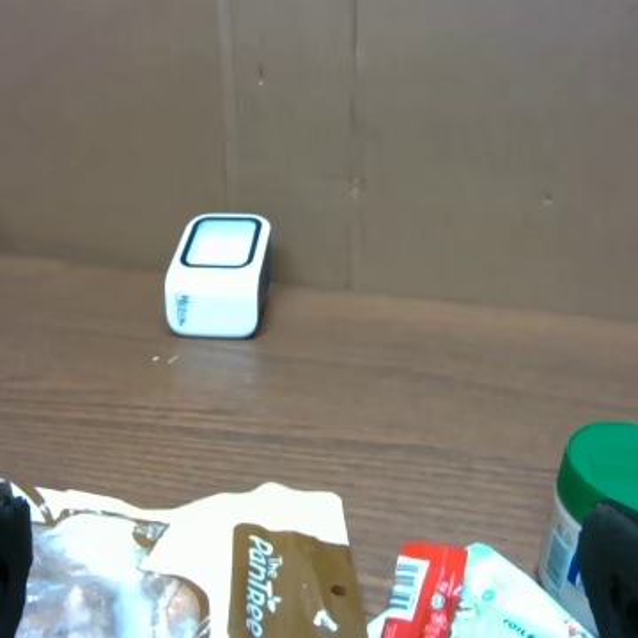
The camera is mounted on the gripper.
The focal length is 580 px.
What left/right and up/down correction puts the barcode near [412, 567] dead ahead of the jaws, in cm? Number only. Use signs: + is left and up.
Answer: [-4.9, -15.1]
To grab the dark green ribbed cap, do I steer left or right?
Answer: right
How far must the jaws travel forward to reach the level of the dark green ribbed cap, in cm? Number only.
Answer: 13.5
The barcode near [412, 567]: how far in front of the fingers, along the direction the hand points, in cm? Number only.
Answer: 12.7
